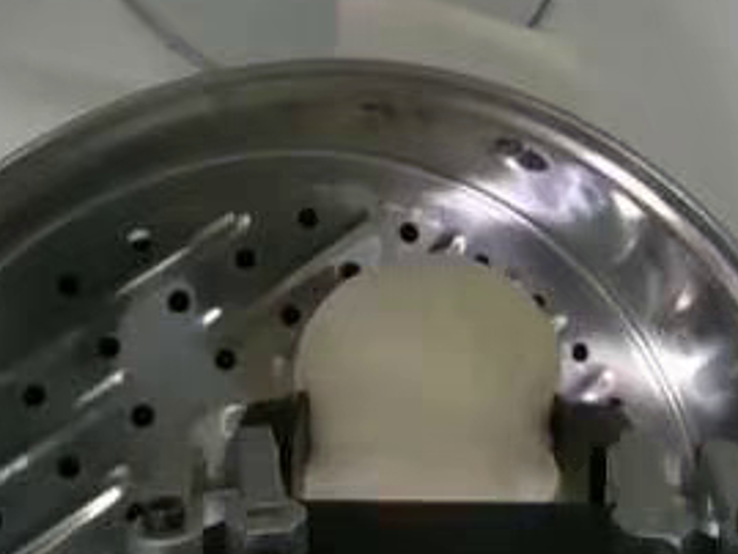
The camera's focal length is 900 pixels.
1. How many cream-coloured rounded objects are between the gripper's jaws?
One
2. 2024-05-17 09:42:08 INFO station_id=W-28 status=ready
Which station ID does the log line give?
W-28
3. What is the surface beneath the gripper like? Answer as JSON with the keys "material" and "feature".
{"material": "shiny metal", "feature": "small round holes"}
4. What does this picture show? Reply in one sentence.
A pale cream, rounded object that looks like a bun sits between the jaws of a gripper, over a shiny round metal pan with holes in its floor.
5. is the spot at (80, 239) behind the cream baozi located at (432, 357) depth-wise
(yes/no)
yes
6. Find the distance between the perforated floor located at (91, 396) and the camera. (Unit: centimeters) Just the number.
27.7
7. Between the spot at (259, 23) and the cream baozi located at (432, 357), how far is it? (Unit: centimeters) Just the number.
27.8
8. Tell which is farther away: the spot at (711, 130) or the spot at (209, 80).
spot at (711, 130)
